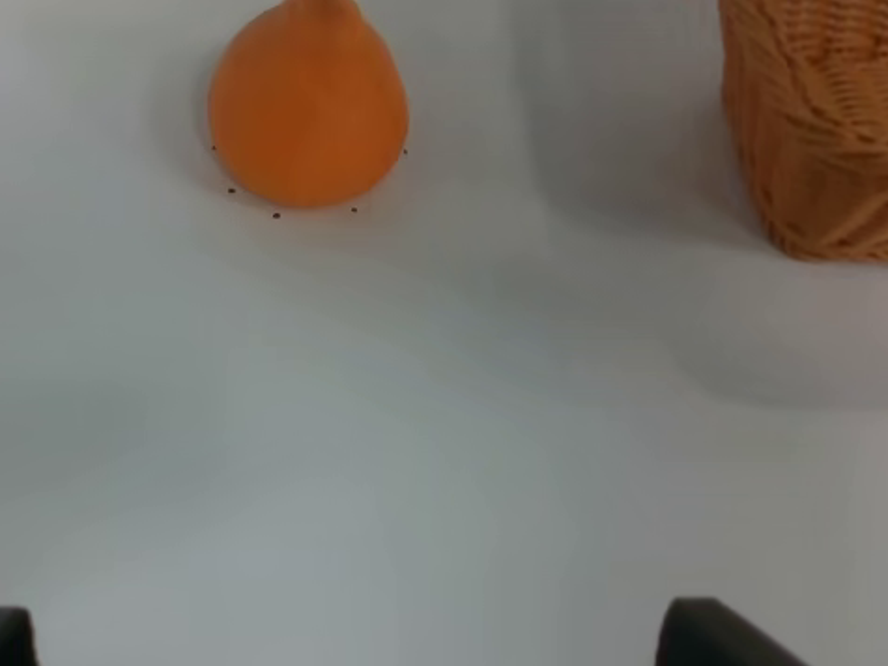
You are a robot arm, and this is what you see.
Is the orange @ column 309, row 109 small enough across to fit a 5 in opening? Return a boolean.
true
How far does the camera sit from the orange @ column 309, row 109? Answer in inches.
around 18 in
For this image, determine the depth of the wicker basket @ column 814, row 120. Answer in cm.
around 37 cm
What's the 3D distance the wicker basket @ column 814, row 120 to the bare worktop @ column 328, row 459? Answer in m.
around 0.20 m
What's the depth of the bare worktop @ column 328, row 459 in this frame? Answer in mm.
around 424 mm
